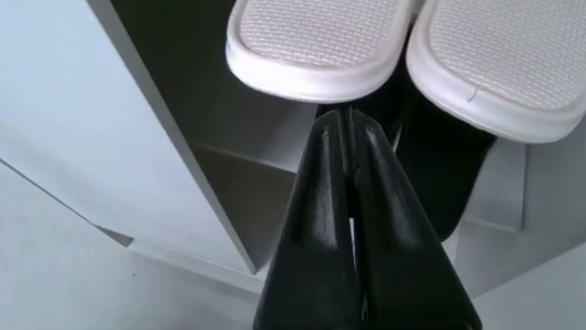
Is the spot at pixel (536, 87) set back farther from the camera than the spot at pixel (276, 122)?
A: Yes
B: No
B
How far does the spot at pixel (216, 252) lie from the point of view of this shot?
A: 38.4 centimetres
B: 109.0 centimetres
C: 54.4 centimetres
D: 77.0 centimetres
C
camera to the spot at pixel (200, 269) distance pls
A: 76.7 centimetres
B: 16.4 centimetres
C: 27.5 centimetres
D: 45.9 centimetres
A
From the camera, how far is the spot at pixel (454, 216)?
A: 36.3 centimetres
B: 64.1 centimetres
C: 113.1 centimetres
A
